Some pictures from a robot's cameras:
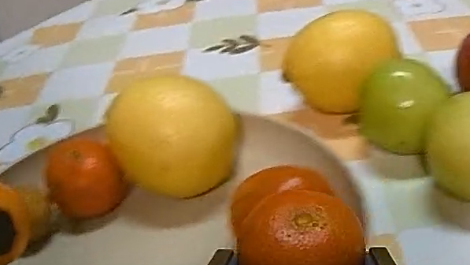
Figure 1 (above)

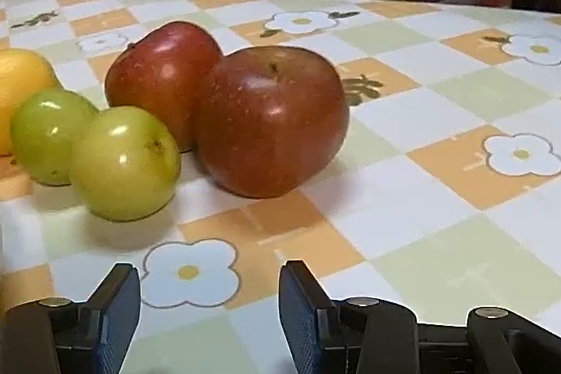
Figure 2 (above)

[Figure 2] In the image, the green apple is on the left.
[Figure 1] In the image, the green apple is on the right.
